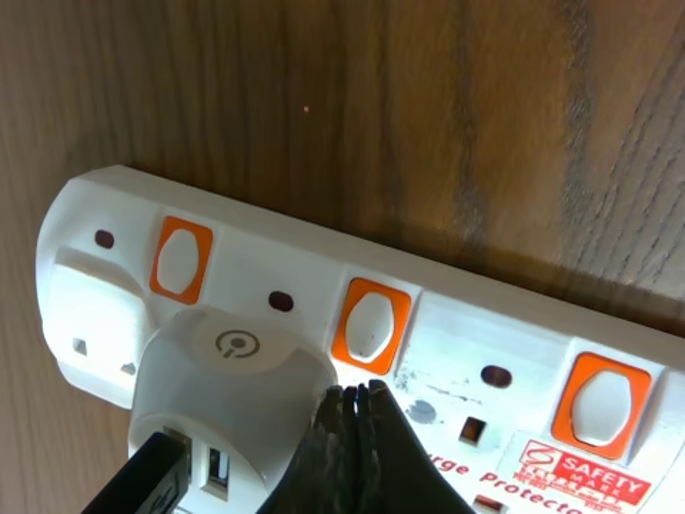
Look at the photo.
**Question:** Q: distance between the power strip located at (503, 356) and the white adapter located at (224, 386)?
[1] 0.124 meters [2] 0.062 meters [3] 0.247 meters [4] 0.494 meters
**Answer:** [2]

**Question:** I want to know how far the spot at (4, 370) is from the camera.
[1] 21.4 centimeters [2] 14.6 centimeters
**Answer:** [1]

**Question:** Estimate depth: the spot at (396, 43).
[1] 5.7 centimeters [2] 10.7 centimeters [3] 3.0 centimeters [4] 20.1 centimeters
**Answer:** [2]

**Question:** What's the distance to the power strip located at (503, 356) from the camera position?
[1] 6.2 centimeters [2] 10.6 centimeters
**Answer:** [2]

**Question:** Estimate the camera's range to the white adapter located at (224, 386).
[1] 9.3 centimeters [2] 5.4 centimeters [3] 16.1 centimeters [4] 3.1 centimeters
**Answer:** [1]

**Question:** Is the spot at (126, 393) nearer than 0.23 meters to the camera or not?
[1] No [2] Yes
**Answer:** [2]

